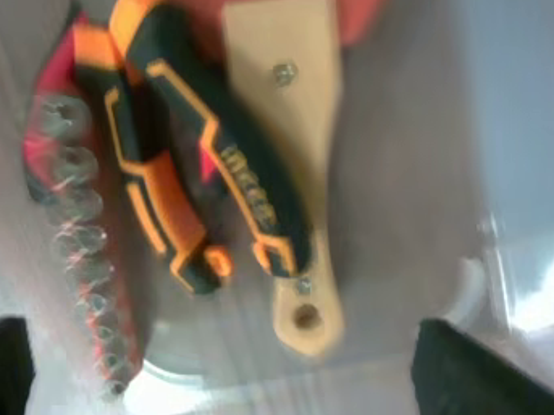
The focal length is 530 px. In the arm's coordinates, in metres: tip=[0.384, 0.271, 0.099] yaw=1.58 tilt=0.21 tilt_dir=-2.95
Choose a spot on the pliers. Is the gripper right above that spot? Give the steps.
Pliers: at (141, 71)
Spot straight below the gripper: (228, 189)
Error right in the picture ≈ -0.028 m
Error up in the picture ≈ 0.043 m
Picture right, in the arm's axes = (cos(yaw), sin(yaw)) = (cos(1.58), sin(1.58)) = (-0.009, 1.000)
Picture up, in the arm's axes = (-sin(yaw), cos(yaw)) = (-1.000, -0.009)
Move = error right × picture right + error up × picture up = -0.028 × (-0.009, 1.000) + 0.043 × (-1.000, -0.009) = (-0.043, -0.028) m
Goal = tip + move = (0.384, 0.271) + (-0.043, -0.028) = (0.341, 0.243) m
Length of the move = √((-0.043)² + (-0.028)²) = 0.051 m
Lined up (within 0.02 m)? 0.051 ≥ 0.02, so no
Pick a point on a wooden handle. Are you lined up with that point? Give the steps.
Wooden handle: at (280, 25)
Spot straight below the gripper: (228, 189)
Error right in the picture ≈ 0.016 m
Error up in the picture ≈ 0.059 m
Picture right, in the arm's axes = (cos(yaw), sin(yaw)) = (cos(1.58), sin(1.58)) = (-0.009, 1.000)
Picture up, in the arm's axes = (-sin(yaw), cos(yaw)) = (-1.000, -0.009)
Move = error right × picture right + error up × picture up = 0.016 × (-0.009, 1.000) + 0.059 × (-1.000, -0.009) = (-0.059, 0.015) m
Goal = tip + move = (0.384, 0.271) + (-0.059, 0.015) = (0.325, 0.286) m
Length of the move = √((-0.059)² + 0.015²) = 0.061 m
Lined up (within 0.02 m)? 0.061 ≥ 0.02, so no
